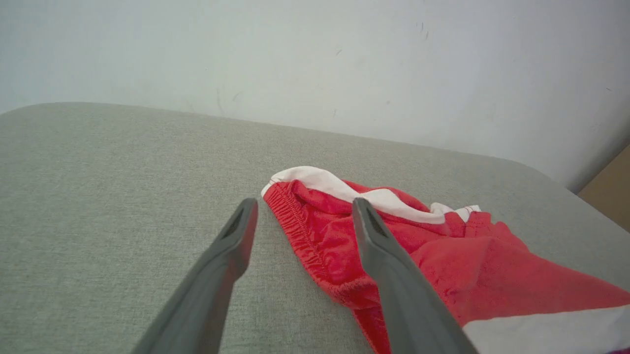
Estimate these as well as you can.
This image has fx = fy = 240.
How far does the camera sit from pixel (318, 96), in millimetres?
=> Around 551 millimetres.
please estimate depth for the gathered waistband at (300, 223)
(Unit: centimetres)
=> Estimated at 19.8 centimetres.
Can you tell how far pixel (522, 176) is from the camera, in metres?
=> It's roughly 0.466 metres from the lens.
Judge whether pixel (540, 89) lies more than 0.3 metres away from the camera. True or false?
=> true
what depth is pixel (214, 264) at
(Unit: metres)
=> About 0.072 metres.
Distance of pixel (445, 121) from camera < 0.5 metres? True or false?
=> false
